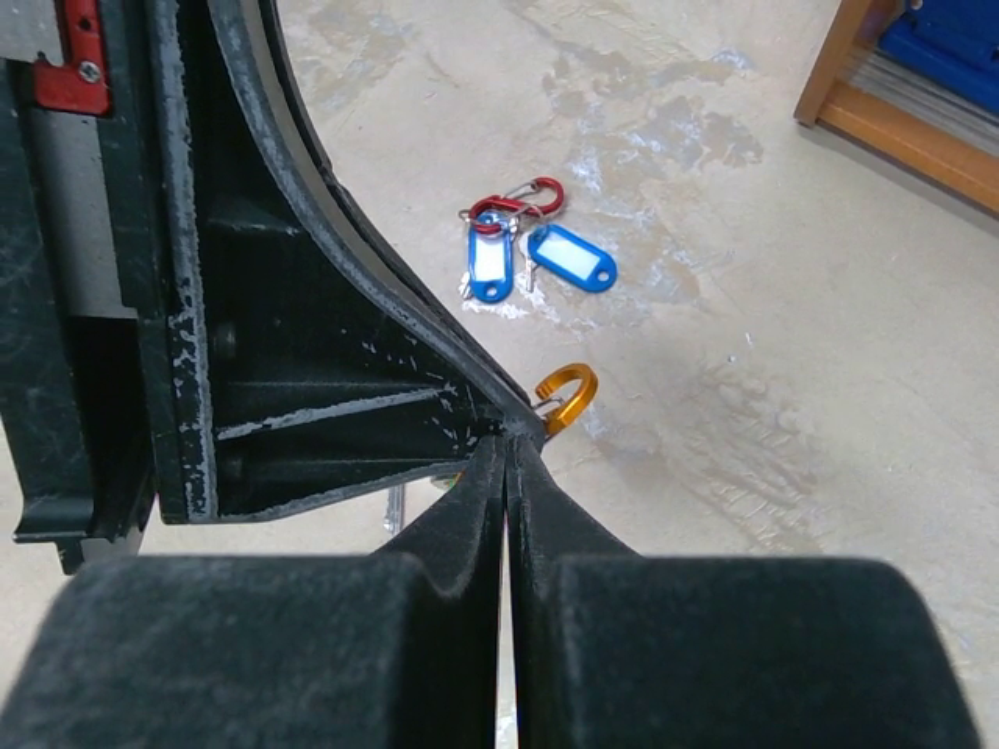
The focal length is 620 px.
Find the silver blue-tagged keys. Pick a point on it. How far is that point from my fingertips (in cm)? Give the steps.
Where the fingertips would meet: at (505, 447), depth ≈ 15.0 cm
Silver blue-tagged keys: at (573, 259), depth ≈ 30.8 cm
Ahead = object depth - fingertip depth = 30.8 - 15.0 = 15.8 cm
Right of the fingertips ≈ 3.3 cm
Down from the fingertips ≈ -7.7 cm
Straight-line distance = √(ahead² + right² + down²) = √(15.8² + 3.3² + (-7.7)²) = 17.9 cm
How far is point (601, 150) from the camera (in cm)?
32.6
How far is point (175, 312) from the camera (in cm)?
9.6
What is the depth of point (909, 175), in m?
0.297
